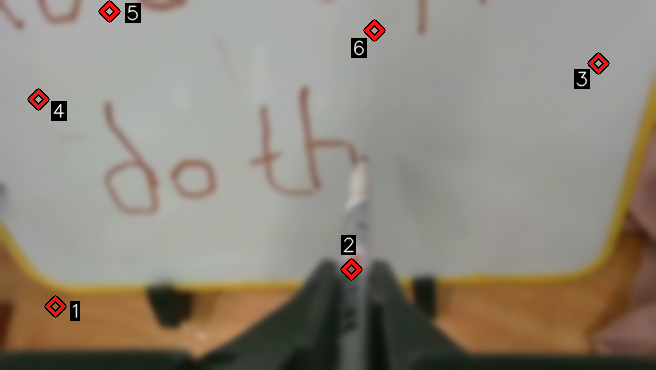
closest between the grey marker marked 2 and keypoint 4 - the grey marker marked 2
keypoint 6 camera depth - 7.8 inches
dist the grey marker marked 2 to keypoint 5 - 6.1 inches
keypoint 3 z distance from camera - 7.5 inches
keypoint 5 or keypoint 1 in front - keypoint 5
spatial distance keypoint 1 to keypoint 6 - 11.7 inches
